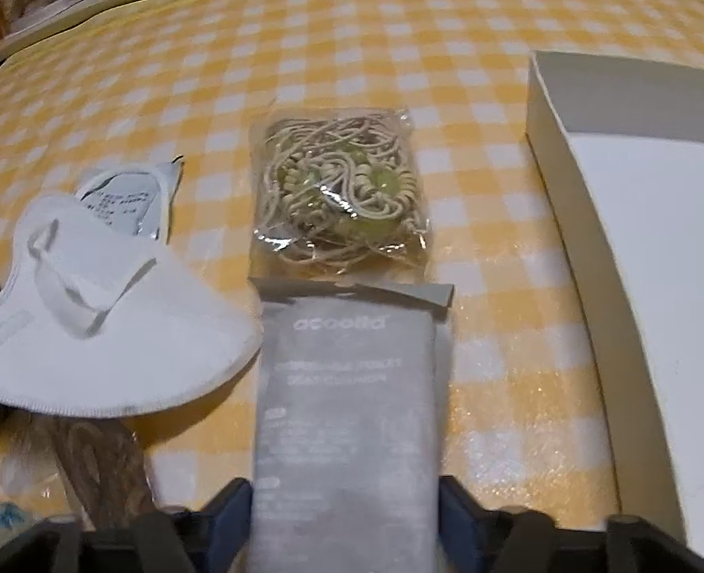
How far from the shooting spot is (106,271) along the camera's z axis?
0.719 ft

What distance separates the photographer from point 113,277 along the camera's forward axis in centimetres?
21.8

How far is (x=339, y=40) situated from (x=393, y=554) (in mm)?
341

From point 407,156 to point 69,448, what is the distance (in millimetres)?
186

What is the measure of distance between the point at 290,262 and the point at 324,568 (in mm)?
131

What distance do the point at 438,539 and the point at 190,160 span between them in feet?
0.802

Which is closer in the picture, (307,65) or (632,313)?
(632,313)

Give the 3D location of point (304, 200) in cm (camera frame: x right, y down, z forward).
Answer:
(-1.9, -3.6, 21.0)

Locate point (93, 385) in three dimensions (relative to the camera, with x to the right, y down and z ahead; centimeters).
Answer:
(-10.0, 3.5, 17.5)

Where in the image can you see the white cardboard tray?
(569, 161)

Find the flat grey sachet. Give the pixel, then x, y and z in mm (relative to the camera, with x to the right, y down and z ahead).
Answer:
(347, 429), at (-1, 38, 133)

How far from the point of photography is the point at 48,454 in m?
0.178

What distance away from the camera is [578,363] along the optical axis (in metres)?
0.178

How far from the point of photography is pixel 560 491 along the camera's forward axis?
14.8 centimetres

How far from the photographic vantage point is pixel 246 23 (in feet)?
1.269

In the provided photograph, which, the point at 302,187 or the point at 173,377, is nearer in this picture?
the point at 173,377

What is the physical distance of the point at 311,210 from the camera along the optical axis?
208mm

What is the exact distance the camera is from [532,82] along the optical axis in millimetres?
227
